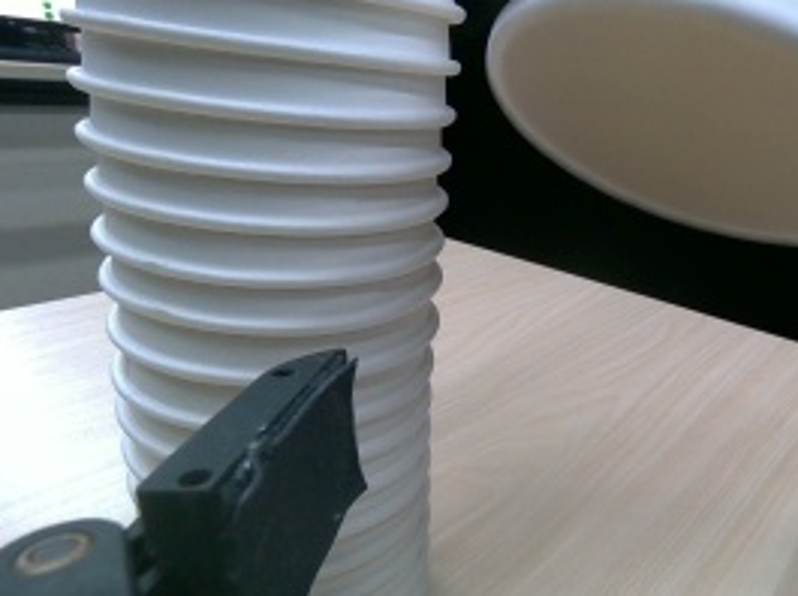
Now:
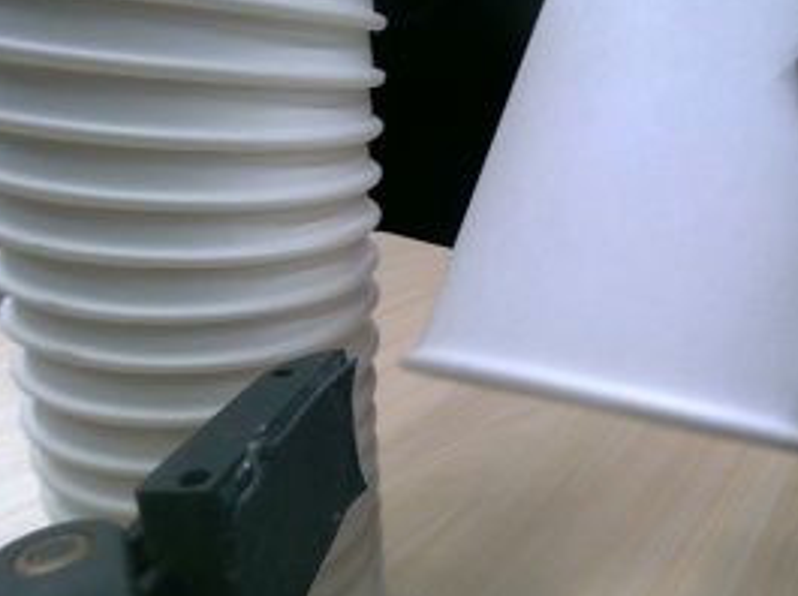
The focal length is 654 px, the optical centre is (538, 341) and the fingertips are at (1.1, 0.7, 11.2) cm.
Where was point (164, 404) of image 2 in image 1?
[244, 364]
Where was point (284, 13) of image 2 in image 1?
out of view
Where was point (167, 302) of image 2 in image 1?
[253, 267]
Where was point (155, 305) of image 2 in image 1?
[242, 269]
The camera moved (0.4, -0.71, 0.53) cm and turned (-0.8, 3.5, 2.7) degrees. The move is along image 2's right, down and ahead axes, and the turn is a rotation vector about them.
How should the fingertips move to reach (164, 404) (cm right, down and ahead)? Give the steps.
Same point in image 1: (244, 364)
Lens distortion: small
With the camera's turn undone = (244, 364) rotated by (0.8, -3.5, -2.7) degrees = (196, 371)
Disparity in y = 371 - 404 = -33 px
Pixels from centre = 371 - 341 = 30 px
Depth = (focal length * move down - pixels from centre * move ahead) / disparity = (654 * (-0.71) - 30 * 0.53) / (-33) = (-464.34 - 15.9) / (-33) = -480.24 / (-33) = 14.6 cm
Right of the camera = (x - centre x) * depth / focal length = (164 - 538) * 14.6 / 654 = -8.3 cm
Down from the camera = (y - centre y) * depth / focal length = (404 - 341) * 14.6 / 654 = 1.4 cm
From the fingertips = (right, down, depth) - fingertips = (-8.3, 1.4, 14.6) - (1.1, 0.7, 11.2) = (-9.4, 0.7, 3.4) cm
Would closing now pinch that exact spot? no
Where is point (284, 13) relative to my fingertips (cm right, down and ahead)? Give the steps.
Same point in image 1: out of view, so can't triangulate
Depth by eye: about 12.4 cm
Right of the camera = (x - centre x) * depth / focal length = (284 - 538) * 12.4 / 654 = -4.8 cm
Down from the camera = (y - centre y) * depth / focal length = (13 - 341) * 12.4 / 654 = -6.2 cm
From the fingertips = (right, down, depth) - fingertips = (-4.8, -6.2, 12.4) - (1.1, 0.7, 11.2) = (-5.9, -6.9, 1.2) cm
Would closing now pinch that exact spot? no
